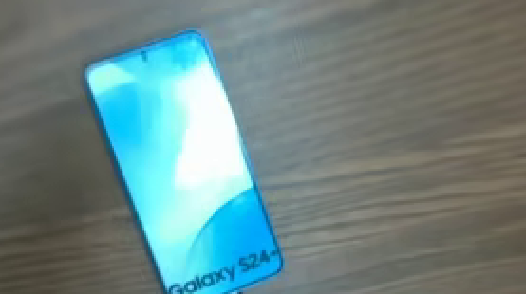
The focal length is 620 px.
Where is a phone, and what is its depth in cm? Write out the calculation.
Location: (154, 88)
Edge pixels: (141, 48), (228, 293)
Apparent size = √((228 − 141)² + (293 − 48)²) = 260 px
True size ≈ 15.8 cm
Depth = focal length × true size / apparent size = 620 × 15.8 / 260 = 37.7 cm
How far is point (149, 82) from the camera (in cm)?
36.9
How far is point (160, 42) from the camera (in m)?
0.370
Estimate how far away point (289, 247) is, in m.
0.399
